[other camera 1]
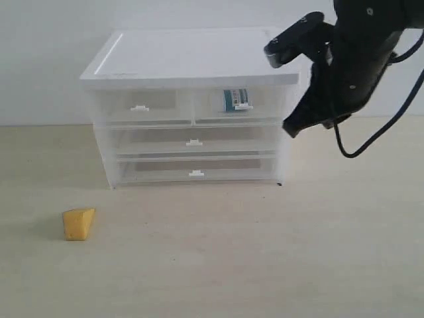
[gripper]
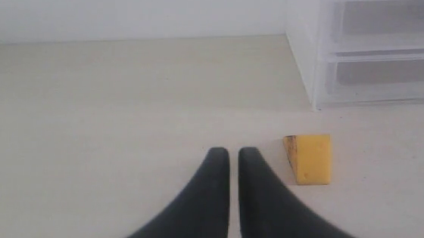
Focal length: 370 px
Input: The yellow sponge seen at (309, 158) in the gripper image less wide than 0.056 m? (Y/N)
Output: Y
